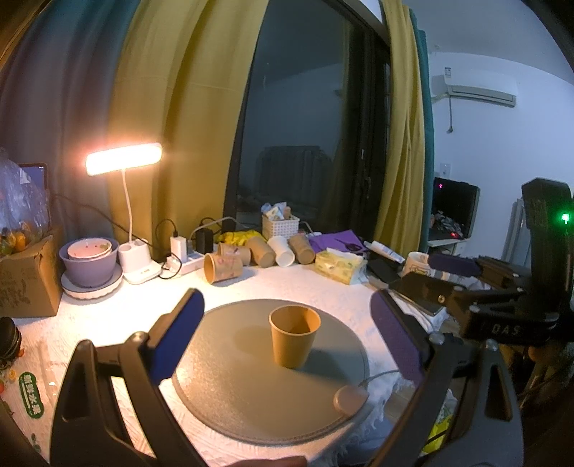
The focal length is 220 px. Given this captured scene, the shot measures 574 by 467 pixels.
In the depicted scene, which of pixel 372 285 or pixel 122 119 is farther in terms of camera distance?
pixel 372 285

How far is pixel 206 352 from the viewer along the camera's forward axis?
291mm

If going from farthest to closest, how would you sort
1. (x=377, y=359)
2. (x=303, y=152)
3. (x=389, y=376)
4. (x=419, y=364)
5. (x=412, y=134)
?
(x=412, y=134) → (x=303, y=152) → (x=377, y=359) → (x=389, y=376) → (x=419, y=364)

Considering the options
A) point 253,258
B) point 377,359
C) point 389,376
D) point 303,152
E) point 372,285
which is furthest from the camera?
point 303,152

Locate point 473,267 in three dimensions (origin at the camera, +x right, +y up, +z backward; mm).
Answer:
(186, -34, -158)

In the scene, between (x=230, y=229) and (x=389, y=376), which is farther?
(x=230, y=229)

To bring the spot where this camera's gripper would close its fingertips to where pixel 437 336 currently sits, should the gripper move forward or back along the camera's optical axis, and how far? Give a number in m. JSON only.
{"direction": "back", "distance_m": 0.063}

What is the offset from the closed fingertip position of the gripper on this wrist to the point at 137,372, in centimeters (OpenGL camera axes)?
(-5.0, -1.3, 8.0)

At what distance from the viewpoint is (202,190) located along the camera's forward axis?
22.67 inches

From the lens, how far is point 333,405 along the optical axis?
0.217m

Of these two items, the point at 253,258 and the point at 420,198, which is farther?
the point at 420,198

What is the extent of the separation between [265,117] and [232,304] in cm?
66.3

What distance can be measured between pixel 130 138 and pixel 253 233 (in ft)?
1.546

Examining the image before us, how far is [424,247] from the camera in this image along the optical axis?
1109mm

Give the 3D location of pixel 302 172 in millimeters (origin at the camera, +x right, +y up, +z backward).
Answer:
(78, 282, -1003)

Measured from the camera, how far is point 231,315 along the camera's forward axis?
39.3cm

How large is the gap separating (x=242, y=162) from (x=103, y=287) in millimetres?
573

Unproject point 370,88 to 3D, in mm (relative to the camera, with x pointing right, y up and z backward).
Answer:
(513, 878, -1057)

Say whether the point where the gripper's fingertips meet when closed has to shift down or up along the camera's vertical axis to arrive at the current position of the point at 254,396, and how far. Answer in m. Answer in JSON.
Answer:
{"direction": "down", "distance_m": 0.177}

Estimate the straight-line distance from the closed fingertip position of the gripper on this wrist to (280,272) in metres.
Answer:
0.473

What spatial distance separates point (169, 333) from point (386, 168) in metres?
1.274

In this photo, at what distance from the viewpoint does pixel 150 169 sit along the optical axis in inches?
17.26

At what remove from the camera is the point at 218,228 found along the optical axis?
0.675 metres

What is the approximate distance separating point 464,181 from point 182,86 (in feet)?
7.364

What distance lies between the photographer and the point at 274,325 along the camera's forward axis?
289mm

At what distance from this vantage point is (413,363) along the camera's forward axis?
0.065 metres

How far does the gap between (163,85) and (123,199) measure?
0.288 metres
